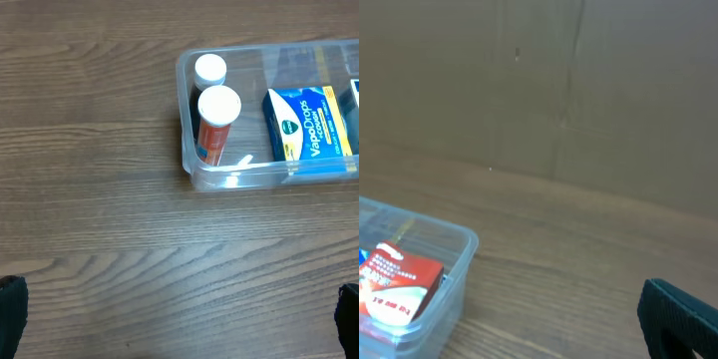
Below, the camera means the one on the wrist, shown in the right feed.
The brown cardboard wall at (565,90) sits 60cm from the camera.
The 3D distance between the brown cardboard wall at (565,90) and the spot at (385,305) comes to 47cm.
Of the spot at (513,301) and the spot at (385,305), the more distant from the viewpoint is the spot at (513,301).
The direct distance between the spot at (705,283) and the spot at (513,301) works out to 26cm.
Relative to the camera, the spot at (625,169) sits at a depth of 64cm.
